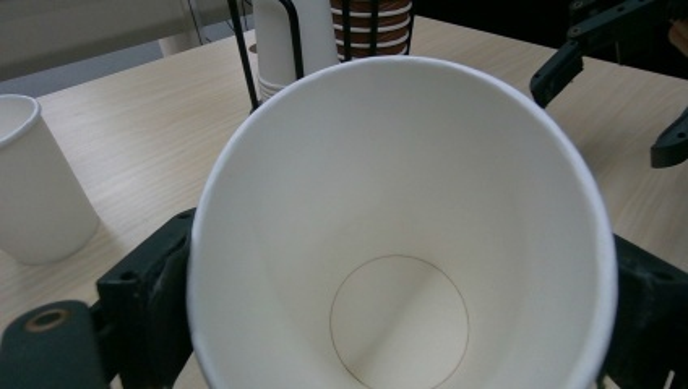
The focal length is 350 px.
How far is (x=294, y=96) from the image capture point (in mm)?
86

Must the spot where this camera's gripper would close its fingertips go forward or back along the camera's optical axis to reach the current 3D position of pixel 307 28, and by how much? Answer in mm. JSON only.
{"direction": "forward", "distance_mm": 150}

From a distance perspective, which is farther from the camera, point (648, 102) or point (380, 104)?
point (648, 102)

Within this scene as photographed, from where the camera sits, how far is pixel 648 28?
0.683 feet

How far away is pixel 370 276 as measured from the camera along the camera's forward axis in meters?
0.14

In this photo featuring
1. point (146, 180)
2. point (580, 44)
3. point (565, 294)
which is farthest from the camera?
point (146, 180)

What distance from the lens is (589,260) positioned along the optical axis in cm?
6.2

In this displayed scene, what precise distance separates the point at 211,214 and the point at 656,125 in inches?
15.73

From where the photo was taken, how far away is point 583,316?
0.195ft

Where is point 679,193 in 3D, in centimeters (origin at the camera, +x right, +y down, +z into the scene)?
(24.6, -0.1, 25.7)

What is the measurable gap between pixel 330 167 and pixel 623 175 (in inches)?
11.13

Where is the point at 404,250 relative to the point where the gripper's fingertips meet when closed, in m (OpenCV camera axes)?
(0.015, 0.015, 0.027)

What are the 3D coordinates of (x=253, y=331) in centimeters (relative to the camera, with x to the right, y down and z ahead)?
(-2.1, 3.2, 8.2)

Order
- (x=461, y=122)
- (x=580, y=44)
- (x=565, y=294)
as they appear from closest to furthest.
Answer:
(x=565, y=294)
(x=461, y=122)
(x=580, y=44)

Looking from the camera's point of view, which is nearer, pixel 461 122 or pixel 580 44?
pixel 461 122

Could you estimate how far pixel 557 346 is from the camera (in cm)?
6.3

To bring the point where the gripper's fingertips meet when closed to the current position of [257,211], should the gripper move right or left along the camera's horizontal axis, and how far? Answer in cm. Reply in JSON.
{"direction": "left", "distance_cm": 3.2}

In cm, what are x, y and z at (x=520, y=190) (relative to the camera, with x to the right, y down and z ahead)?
(4.2, -0.1, 8.3)

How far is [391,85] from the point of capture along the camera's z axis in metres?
0.09

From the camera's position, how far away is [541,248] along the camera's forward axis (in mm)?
78

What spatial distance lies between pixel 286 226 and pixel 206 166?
0.774 ft

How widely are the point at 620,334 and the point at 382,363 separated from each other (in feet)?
0.24

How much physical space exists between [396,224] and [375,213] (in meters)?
0.01

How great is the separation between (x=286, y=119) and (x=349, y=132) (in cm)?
1.9

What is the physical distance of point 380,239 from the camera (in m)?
0.14

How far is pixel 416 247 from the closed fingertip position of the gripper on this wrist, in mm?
32

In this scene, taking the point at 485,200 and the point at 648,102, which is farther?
the point at 648,102
